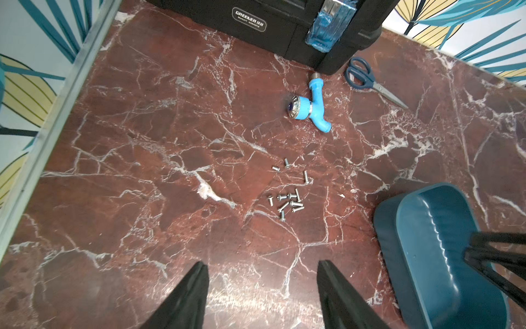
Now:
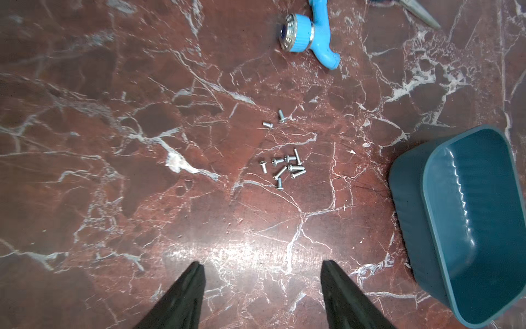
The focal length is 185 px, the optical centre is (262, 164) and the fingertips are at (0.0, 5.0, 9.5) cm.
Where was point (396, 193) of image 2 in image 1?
[379, 233]
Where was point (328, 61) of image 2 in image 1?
[322, 126]
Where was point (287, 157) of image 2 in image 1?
[290, 195]
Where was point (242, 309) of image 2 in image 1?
[244, 327]
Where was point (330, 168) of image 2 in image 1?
[324, 207]
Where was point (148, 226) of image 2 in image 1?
[177, 239]
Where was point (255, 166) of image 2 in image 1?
[264, 200]
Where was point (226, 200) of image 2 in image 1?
[239, 224]
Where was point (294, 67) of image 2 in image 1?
[297, 129]
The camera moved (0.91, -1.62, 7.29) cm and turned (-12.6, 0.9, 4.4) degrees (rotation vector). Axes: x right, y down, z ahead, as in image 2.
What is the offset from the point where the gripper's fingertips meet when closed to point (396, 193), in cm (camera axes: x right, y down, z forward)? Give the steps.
Match in image 1: (379, 233)
Lens distortion: small
Without the rotation = (379, 233) rotated by (12.6, -0.9, -4.4) degrees = (373, 181)
Shift in x = 373 - 396 = -23 px
Pixels from centre = 373 - 262 = 111 px
Depth = (focal length * move right - pixels from centre * move ahead) / shift = (185 * 0.91 - 111 * 7.29) / (-23) = (168.35 - 809.19) / (-23) = -640.84 / (-23) = 27.9 cm
Right of the camera ≈ 20.2 cm
Down from the camera ≈ 4.1 cm
From the fingertips = (right, down, depth) - fingertips = (20.2, 4.1, 27.9) - (0.0, 5.0, 9.5) = (20.2, -0.9, 18.4) cm
Between the fingers? no
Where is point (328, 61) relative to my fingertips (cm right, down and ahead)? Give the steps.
Match in image 1: (322, 126)
Lens distortion: small, but non-square pixels can throw off triangulation
Depth by eye ≈ 25.3 cm
Right of the camera ≈ 9.0 cm
Down from the camera ≈ -13.3 cm
From the fingertips = (right, down, depth) - fingertips = (9.0, -13.3, 25.3) - (0.0, 5.0, 9.5) = (9.0, -18.3, 15.8) cm
Between the fingers? no
